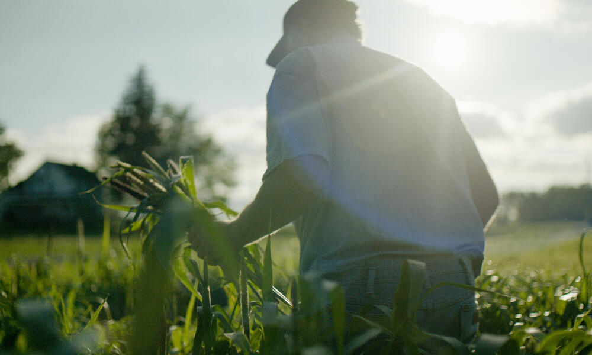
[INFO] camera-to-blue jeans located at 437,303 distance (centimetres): 129
